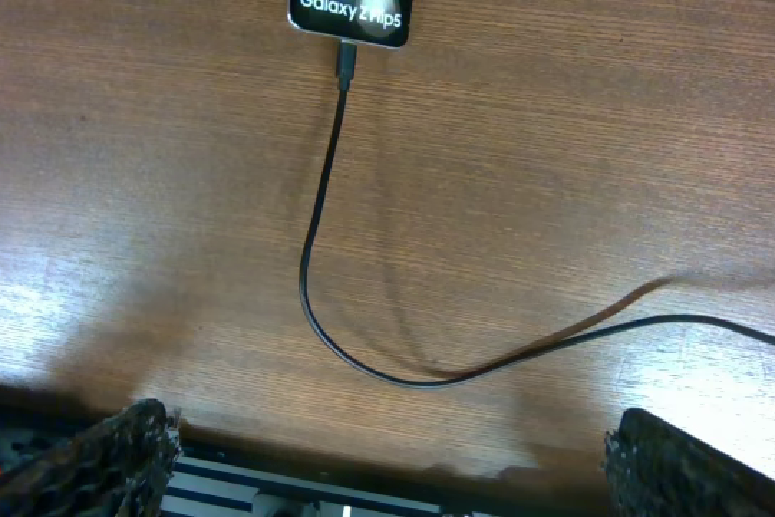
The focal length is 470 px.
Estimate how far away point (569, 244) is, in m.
0.285
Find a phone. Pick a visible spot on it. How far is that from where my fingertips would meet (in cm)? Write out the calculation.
Where the fingertips would meet: pixel (395, 428), depth ≈ 9.5 cm
Phone: pixel (358, 20), depth ≈ 26.1 cm
Forward = object depth - fingertip depth = 26.1 - 9.5 = 16.6 cm
Right of the fingertips ≈ -2.1 cm
Down from the fingertips ≈ -16.8 cm
Total distance = sqrt(forward^2 + right^2 + down^2) = sqrt(16.6^2 + (-2.1)^2 + (-16.8)^2) = 23.7 cm
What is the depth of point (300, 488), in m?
0.316
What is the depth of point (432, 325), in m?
0.304
